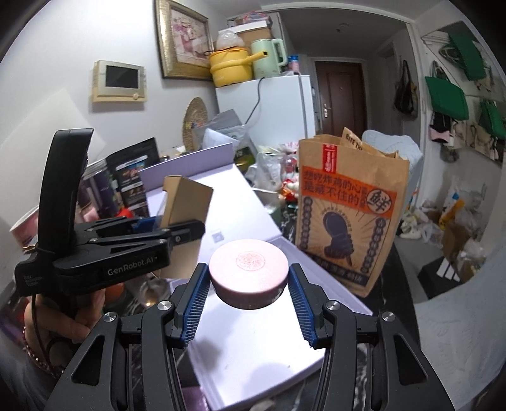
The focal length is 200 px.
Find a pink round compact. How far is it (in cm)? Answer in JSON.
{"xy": [248, 271], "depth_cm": 10.9}
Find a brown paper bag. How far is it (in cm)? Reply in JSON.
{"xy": [352, 186], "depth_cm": 22.1}
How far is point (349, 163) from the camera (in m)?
0.210
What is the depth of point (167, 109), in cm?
70.2
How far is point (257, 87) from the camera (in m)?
0.834
